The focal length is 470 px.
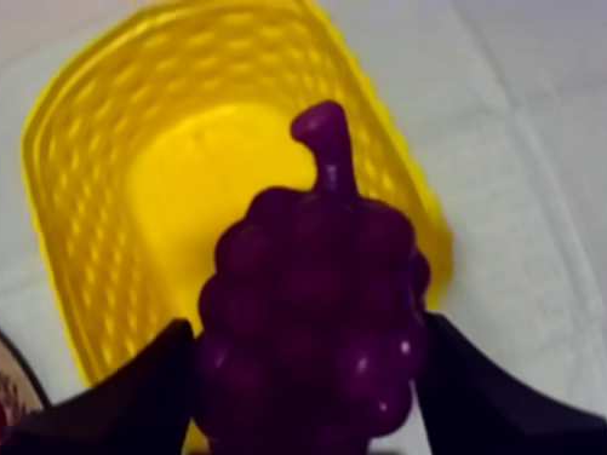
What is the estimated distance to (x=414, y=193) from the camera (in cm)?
20.7

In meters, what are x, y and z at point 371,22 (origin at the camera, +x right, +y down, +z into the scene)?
(0.052, -0.162, 0.343)

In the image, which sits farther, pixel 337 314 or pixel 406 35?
pixel 406 35

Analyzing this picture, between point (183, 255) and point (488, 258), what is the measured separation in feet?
0.67

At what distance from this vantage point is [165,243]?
0.31m

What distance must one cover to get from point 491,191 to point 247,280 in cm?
25.0

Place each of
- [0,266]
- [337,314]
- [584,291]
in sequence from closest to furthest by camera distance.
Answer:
[337,314]
[584,291]
[0,266]

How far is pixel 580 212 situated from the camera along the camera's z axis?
0.30 meters

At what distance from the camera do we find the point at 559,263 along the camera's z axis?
0.29 meters

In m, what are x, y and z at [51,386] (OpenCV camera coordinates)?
(-0.183, 0.114, 0.291)

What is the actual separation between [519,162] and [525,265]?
0.07m

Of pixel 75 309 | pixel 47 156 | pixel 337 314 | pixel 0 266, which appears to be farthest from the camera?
pixel 0 266

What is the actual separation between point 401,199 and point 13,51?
0.38 m

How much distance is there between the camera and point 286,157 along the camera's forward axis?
31.7cm

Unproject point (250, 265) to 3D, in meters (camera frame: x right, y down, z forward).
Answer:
(-0.012, 0.009, 0.105)

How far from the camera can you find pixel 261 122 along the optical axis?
323 millimetres

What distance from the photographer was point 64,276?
20.9 cm

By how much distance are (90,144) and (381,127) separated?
17.9 cm

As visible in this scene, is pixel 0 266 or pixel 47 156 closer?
pixel 47 156

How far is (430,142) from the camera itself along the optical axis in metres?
0.32

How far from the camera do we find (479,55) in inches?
13.11

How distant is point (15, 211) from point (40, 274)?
0.06 m

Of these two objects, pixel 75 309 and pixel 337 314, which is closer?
pixel 337 314
